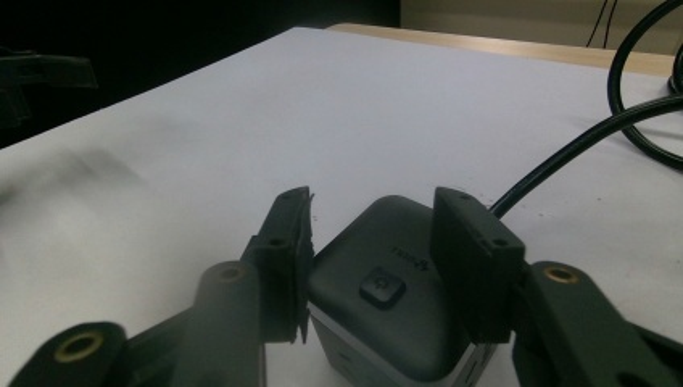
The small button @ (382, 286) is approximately 1.2cm in width.
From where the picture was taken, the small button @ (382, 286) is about 11.2cm away.
